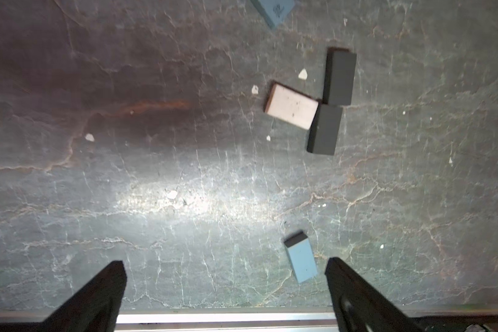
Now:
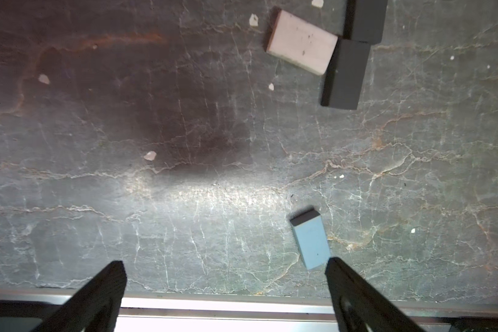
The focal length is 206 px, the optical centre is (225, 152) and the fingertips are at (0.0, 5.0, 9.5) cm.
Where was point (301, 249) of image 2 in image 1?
[293, 266]
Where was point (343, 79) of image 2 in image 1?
[323, 133]
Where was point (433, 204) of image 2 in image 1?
[396, 224]
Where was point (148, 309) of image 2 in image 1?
[164, 324]
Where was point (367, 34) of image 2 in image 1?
[340, 101]
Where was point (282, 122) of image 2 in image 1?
[277, 164]
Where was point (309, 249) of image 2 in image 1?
[300, 265]
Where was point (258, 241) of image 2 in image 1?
[258, 260]
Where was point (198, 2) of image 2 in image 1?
[213, 77]
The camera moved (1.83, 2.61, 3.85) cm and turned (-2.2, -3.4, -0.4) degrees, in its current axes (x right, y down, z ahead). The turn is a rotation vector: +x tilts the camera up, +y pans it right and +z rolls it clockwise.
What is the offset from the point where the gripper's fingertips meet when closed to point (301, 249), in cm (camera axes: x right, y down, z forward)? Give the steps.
In image 1: (293, 266)
Lens distortion: small, but non-square pixels can throw off triangulation
Depth ~ 17.8 cm
Right of the camera ~ 6.6 cm
Down from the camera ~ 7.8 cm
From the fingertips = (right, down, depth) - fingertips = (6.6, 7.8, 17.8) - (0.0, 5.0, 9.5) = (6.6, 2.8, 8.3) cm
If I closed now, would that point be between the fingertips? no
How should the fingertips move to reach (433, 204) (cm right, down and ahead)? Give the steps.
In image 1: (396, 224)
Lens distortion: small
Without the rotation = (396, 224) rotated by (2.2, 3.4, 0.4) degrees = (415, 220)
Disparity in x = 415 - 433 = -18 px
Pixels from centre = 415 - 225 = 190 px
Depth = (focal length * move right - pixels from centre * move ahead) / disparity = (206 * 1.83 - 190 * 3.85) / (-18) = (376.98 - 731.5) / (-18) = -354.52 / (-18) = 19.7 cm
Right of the camera ~ 20.0 cm
Down from the camera ~ 4.6 cm
From the fingertips = (right, down, depth) - fingertips = (20.0, 4.6, 19.7) - (0.0, 5.0, 9.5) = (20.0, -0.4, 10.2) cm
If I closed now, would that point be between the fingertips? no
